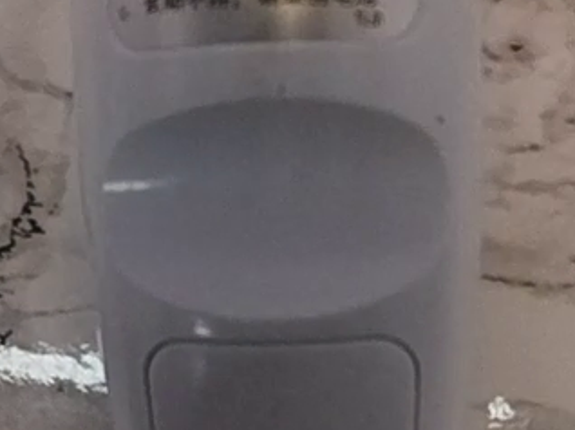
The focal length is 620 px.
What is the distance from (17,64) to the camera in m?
0.07

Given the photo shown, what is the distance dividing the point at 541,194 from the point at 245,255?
0.139 ft

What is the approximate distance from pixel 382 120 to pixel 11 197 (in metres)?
0.05

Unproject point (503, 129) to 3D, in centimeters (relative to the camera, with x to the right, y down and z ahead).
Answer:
(2.7, -1.1, 7.5)

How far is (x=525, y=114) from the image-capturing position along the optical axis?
0.244 feet

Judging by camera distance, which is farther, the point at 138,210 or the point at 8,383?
the point at 8,383

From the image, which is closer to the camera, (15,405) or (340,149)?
(340,149)

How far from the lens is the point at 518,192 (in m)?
0.08

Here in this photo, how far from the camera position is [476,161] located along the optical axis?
0.233 ft

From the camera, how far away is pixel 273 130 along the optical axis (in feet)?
0.18

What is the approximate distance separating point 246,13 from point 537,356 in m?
0.06

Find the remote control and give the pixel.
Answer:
(273, 201)

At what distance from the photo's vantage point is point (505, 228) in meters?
0.08

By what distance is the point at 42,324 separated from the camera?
0.08 metres

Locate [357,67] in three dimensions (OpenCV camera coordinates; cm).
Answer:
(0.6, -1.3, 5.3)

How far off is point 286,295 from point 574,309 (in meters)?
0.05

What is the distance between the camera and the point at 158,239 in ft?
0.19
